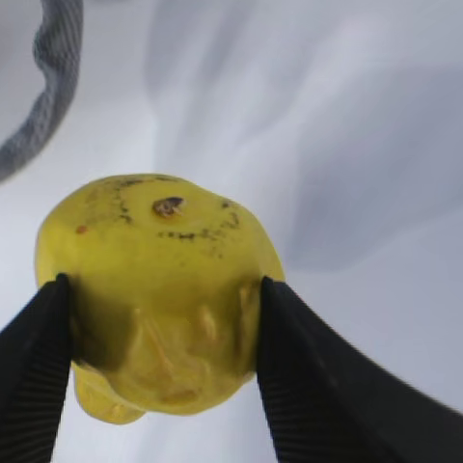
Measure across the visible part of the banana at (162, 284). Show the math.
Physical size: about 6.6 cm
Endpoints: (125, 175), (205, 409)
Size in pixels = sqrt((205 - 125)^2 + (409 - 175)^2) = 247 px
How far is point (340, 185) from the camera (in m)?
0.241
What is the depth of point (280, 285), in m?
0.112
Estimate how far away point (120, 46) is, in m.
0.240
